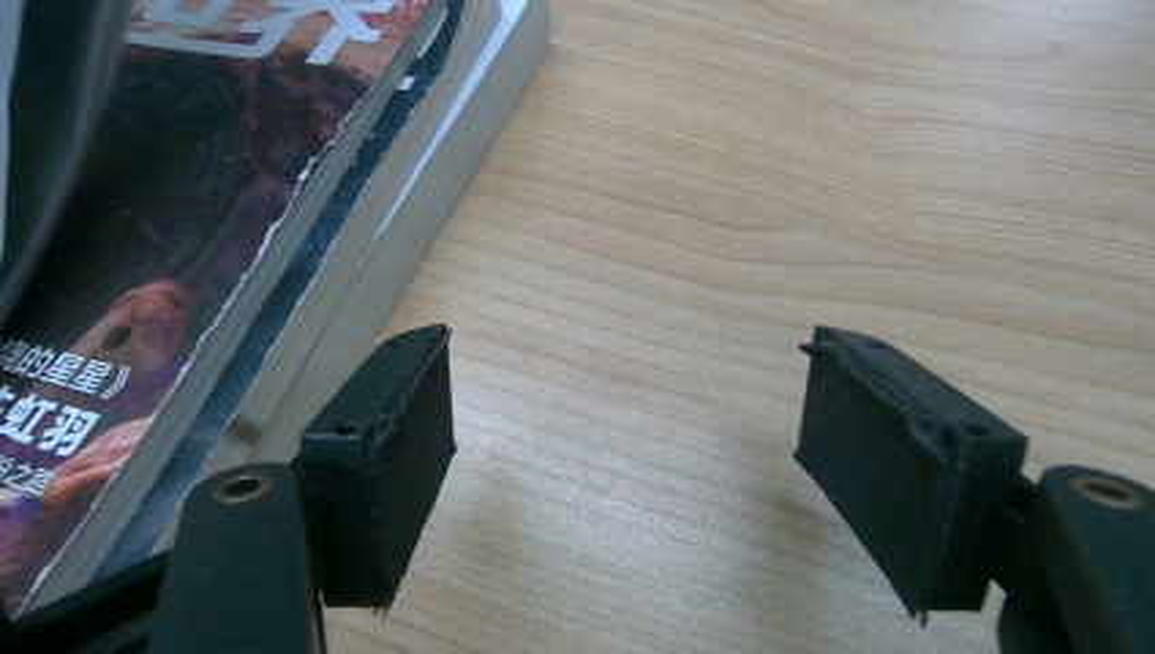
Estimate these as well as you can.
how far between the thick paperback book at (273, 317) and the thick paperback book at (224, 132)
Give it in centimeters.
about 4.9 centimetres
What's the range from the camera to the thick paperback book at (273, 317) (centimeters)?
about 10.8 centimetres
